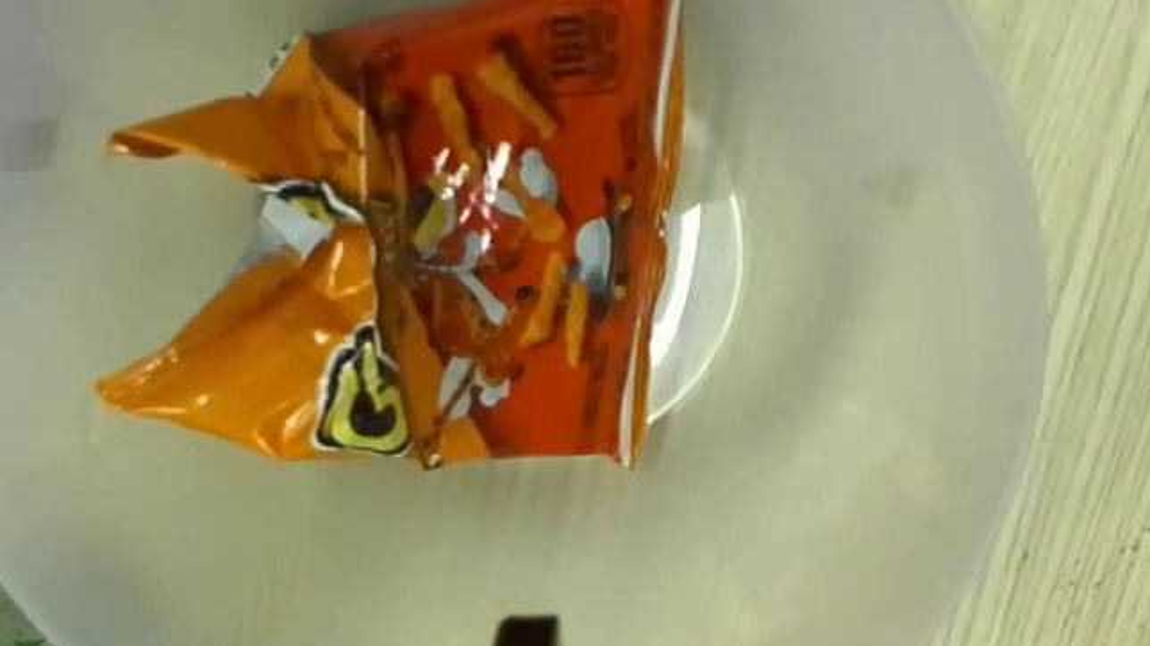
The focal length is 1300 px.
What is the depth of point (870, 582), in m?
0.270
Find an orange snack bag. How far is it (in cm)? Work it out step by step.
Pixel: (513, 223)
Edge pixels: (379, 453), (402, 15)
Size in pixels = √((402 - 379)² + (453 - 15)²) = 439 px
Actual size ≈ 8.2 cm
Distance from the camera = focal length × actual size / size in pixels = 1300 × 8.2 / 439 = 24.3 cm
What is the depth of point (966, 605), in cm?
34.6
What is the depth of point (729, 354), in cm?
31.6
